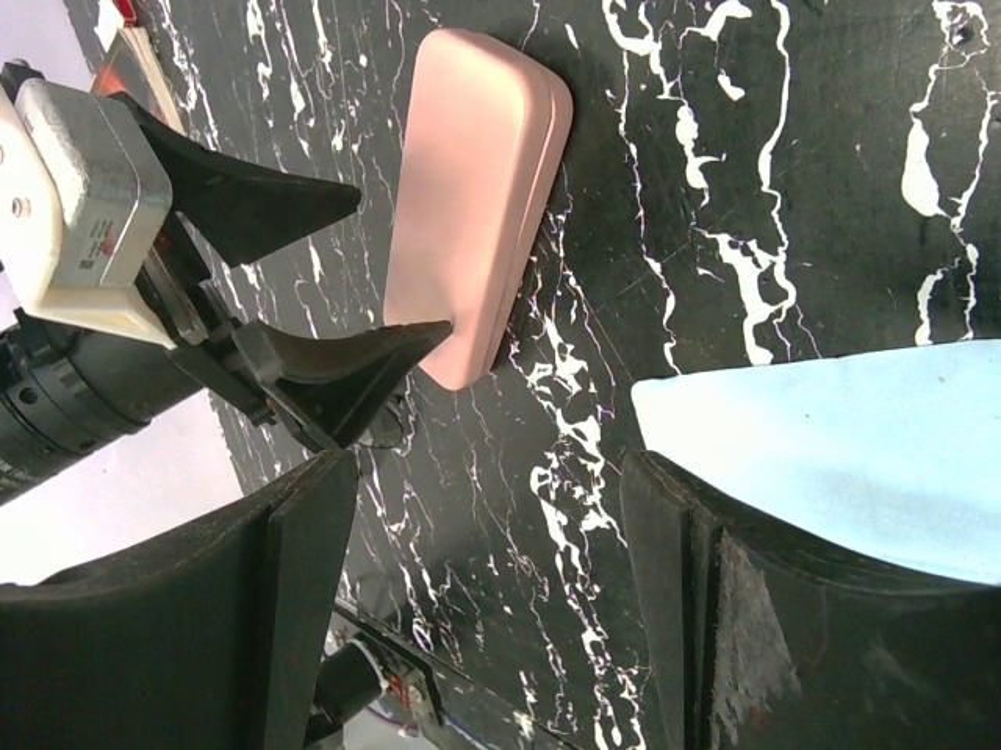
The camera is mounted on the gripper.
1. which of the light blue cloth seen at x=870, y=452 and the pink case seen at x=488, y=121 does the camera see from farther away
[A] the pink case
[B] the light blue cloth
[A] the pink case
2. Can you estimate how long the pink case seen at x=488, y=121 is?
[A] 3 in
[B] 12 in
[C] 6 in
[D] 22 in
[C] 6 in
